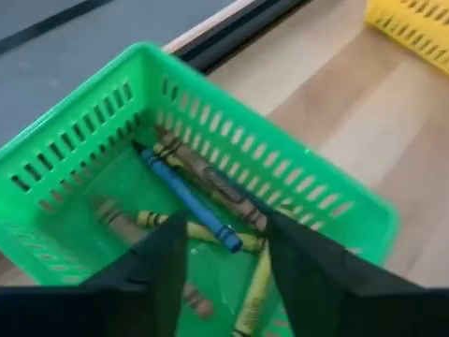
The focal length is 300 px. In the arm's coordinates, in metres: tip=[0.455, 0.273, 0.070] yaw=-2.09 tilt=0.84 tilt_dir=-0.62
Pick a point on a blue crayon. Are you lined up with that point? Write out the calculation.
Blue crayon: at (224, 233)
Spot straight below the gripper: (207, 259)
Error right in the image ≈ 0.007 m
Error up in the image ≈ 0.011 m
Image right, in the arm's axes = (cos(yaw), sin(yaw)) = (cos(-2.09), sin(-2.09)) = (-0.496, -0.868)
Image up, in the arm's axes = (-sin(yaw), cos(yaw)) = (0.868, -0.496)
Move = error right * image right + error up * image up = 0.007 * (-0.496, -0.868) + 0.011 * (0.868, -0.496) = (0.006, -0.012) m
Target = tip + move = (0.455, 0.273) + (0.006, -0.012) = (0.461, 0.261) m
Length of the move = sqrt(0.006^2 + (-0.012)^2) = 0.013 m
Lined up (within 0.02 m)? 0.013 < 0.02, so yes
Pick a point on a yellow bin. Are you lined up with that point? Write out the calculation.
Yellow bin: at (444, 28)
Spot straight below the gripper: (207, 259)
Error right in the image ≈ 0.177 m
Error up in the image ≈ 0.167 m
Image right, in the arm's axes = (cos(yaw), sin(yaw)) = (cos(-2.09), sin(-2.09)) = (-0.496, -0.868)
Image up, in the arm's axes = (-sin(yaw), cos(yaw)) = (0.868, -0.496)
Move = error right * image right + error up * image up = 0.177 * (-0.496, -0.868) + 0.167 * (0.868, -0.496) = (0.057, -0.236) m
Target = tip + move = (0.455, 0.273) + (0.057, -0.236) = (0.512, 0.037) m
Length of the move = sqrt(0.057^2 + (-0.236)^2) = 0.243 m
Lined up (within 0.02 m)? 0.243 >= 0.02, so no
